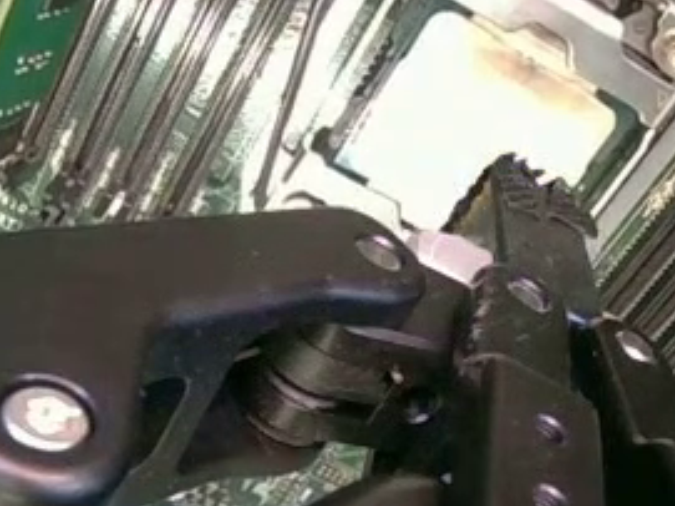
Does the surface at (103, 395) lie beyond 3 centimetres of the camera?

Yes

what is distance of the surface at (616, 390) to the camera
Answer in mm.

111 millimetres

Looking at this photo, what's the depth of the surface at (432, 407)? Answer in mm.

112 millimetres

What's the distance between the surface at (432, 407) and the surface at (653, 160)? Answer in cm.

11.0 centimetres

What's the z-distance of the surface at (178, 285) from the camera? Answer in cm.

9.1 centimetres

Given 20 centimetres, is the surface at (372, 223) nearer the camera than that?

Yes

